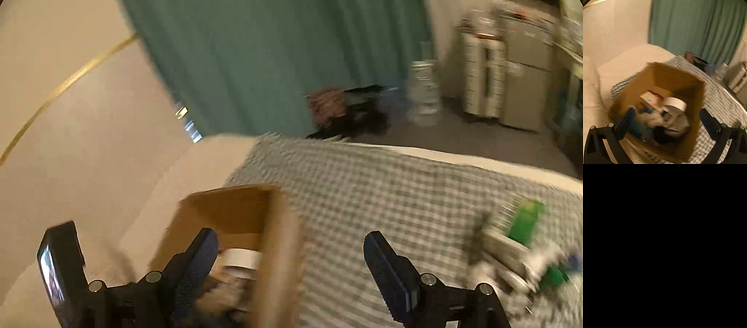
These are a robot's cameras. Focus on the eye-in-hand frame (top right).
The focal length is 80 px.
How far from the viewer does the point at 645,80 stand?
0.30m

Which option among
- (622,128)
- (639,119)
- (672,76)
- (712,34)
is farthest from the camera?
(712,34)

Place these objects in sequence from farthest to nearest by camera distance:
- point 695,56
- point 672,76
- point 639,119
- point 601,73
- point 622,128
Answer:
point 695,56 > point 601,73 > point 672,76 > point 639,119 > point 622,128

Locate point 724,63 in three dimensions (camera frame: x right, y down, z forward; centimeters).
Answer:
(113.3, -38.2, 115.2)

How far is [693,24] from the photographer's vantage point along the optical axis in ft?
3.62

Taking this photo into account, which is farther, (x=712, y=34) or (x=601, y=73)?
(x=712, y=34)

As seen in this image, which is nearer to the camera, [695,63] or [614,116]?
[614,116]

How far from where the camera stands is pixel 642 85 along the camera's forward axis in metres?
0.29

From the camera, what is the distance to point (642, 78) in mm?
275

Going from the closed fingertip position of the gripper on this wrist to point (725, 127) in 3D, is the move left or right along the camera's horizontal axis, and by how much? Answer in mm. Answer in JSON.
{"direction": "right", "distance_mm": 58}

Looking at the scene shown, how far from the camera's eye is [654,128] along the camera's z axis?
213 mm

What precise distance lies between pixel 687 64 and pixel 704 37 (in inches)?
65.44

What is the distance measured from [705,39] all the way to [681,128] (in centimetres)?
208.4

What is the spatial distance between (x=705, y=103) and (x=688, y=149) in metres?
0.27

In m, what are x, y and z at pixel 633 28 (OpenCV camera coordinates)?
(-0.278, -0.477, 0.532)

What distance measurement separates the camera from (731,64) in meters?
1.30

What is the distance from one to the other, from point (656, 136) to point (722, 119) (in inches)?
13.34

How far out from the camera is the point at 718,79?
1.27m

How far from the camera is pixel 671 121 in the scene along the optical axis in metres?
0.22

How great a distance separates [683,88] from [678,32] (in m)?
1.02

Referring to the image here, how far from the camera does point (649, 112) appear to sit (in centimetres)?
25.3

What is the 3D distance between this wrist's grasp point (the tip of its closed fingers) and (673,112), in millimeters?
134

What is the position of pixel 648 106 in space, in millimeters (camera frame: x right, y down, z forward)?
(-61, 90, 277)

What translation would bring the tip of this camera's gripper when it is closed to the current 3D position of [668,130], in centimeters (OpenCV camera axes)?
(0.5, 9.9, 6.6)

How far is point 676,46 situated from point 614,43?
955 millimetres

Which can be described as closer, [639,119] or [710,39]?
[639,119]

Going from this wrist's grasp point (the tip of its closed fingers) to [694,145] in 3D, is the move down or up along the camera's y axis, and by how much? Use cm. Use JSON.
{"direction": "down", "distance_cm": 9.3}
